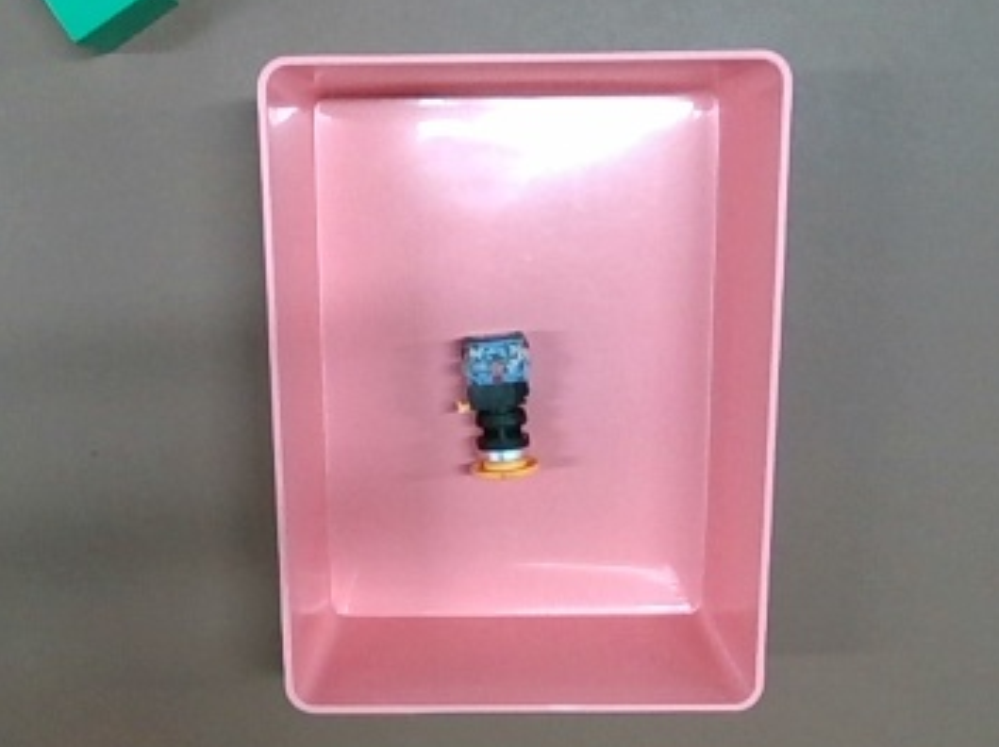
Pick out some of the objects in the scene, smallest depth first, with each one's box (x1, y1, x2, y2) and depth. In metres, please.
- small toy figure: [458, 331, 538, 478]; 0.584 m
- pink plastic tray: [260, 51, 790, 713]; 0.598 m

